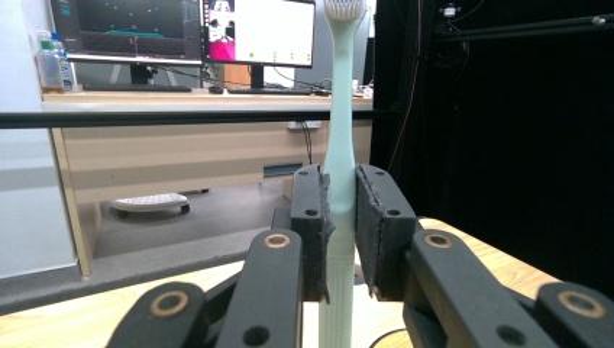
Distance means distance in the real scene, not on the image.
| measured distance the point at <146, 135> to the point at <145, 221> | 2.6 feet |
| farther one between the point at <187, 92> and the pale mint toothbrush at <341, 145> | the point at <187, 92> |
| the point at <294, 34> farther than the point at <543, 174> by | 2.4 feet |
| viewer distance to the point at <146, 135> | 4.3 feet |
| farther-by the point at <145, 221> vs the point at <558, 132> | 2.7 feet |
